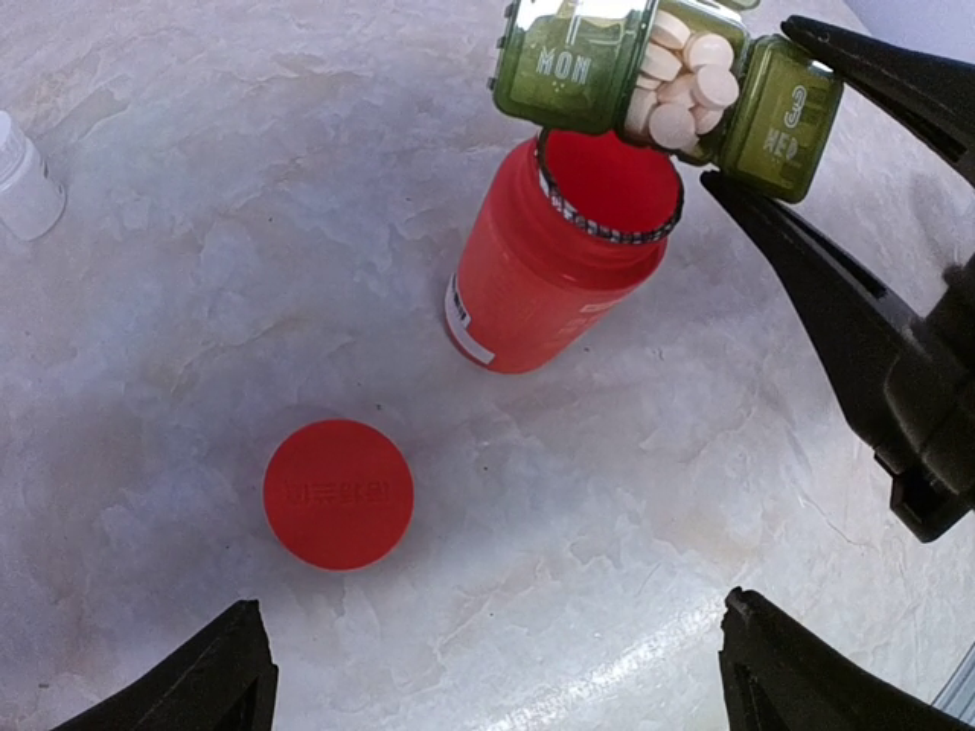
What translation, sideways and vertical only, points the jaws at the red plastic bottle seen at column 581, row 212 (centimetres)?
The move is 2.1 centimetres to the right and 6.6 centimetres up.
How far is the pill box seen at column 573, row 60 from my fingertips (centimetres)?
I'd put it at 12.0 centimetres.
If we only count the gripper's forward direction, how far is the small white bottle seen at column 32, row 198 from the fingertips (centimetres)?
11.4 centimetres along the approach axis.
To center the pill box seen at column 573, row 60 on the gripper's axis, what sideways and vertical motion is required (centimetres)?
Aligning the claw with the pill box seen at column 573, row 60 in the end effector's frame takes 1.8 centimetres to the right and 10.2 centimetres up.
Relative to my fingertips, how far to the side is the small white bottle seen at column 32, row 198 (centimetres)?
I'd say 19.3 centimetres to the left.
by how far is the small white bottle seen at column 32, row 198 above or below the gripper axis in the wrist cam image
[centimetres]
Should be 8.0 centimetres up.
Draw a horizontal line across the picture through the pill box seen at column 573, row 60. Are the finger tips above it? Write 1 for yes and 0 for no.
0.
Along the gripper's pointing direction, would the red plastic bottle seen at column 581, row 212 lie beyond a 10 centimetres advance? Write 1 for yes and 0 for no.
0
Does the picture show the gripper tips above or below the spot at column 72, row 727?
The gripper tips appear above the spot at column 72, row 727 in the picture.
